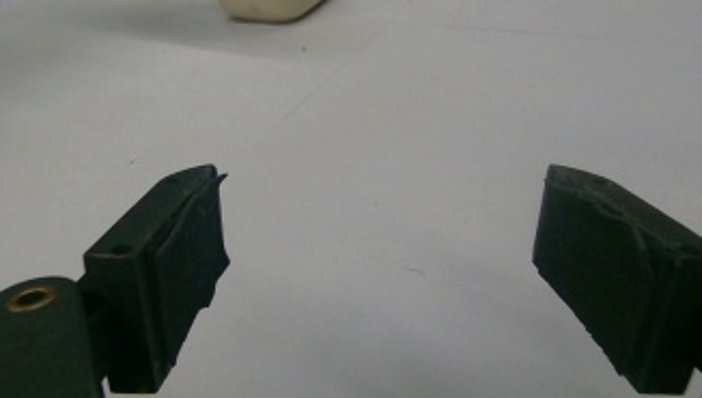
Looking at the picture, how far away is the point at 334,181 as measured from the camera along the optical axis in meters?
0.21

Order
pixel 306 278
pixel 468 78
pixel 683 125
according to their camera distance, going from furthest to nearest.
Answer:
pixel 468 78, pixel 683 125, pixel 306 278

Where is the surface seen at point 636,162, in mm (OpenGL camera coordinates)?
(117, 15, -193)

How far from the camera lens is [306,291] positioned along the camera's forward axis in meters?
0.17

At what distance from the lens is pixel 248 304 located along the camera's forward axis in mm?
165

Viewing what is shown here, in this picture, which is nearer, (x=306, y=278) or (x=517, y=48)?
(x=306, y=278)

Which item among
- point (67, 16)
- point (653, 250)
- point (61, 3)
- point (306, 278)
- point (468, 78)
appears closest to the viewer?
point (653, 250)

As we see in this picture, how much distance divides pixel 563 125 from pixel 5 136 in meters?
0.31

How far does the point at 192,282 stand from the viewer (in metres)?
0.08

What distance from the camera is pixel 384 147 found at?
221 millimetres

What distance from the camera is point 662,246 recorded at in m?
0.07

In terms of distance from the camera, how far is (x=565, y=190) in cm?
9.1

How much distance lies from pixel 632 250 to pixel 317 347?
101mm

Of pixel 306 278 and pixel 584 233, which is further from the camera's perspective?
pixel 306 278

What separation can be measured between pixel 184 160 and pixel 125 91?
4.09 inches

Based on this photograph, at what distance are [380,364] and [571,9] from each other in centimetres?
27.1

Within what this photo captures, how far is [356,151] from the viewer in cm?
22.1

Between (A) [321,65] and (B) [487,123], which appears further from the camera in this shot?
(A) [321,65]

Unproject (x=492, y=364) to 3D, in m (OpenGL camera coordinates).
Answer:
(0.042, -0.049, -0.140)

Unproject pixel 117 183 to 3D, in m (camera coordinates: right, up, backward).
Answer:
(-0.115, 0.007, -0.227)

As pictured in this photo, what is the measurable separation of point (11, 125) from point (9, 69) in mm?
105

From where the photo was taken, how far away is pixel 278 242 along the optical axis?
7.29 inches

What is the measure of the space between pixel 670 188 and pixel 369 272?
12.1 cm
